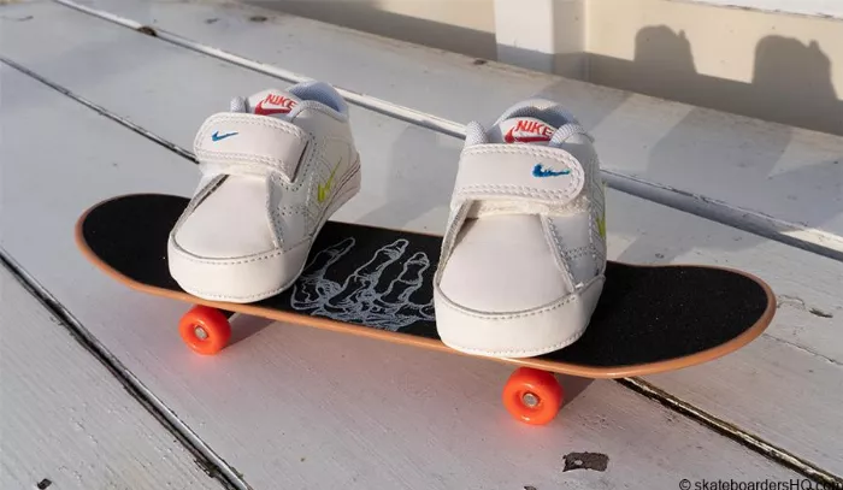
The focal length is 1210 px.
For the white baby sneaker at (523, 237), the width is 5.7 centimetres.
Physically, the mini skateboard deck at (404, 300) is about 26.6 centimetres in length.
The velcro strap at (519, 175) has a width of 1.9 centimetres.
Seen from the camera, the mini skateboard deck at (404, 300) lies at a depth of 48.2 centimetres.
